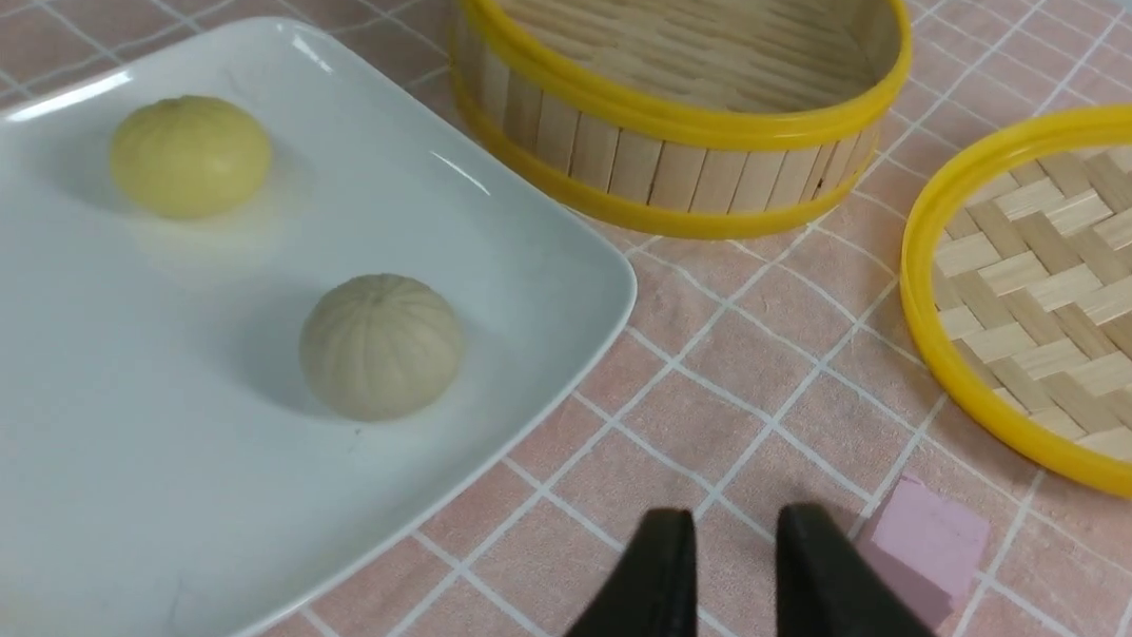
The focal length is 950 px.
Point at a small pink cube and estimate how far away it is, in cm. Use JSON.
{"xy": [924, 536], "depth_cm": 31.6}
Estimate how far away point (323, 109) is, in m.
0.43
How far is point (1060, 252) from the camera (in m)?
0.46
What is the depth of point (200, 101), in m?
0.37
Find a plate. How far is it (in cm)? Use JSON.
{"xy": [203, 499], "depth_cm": 30.6}
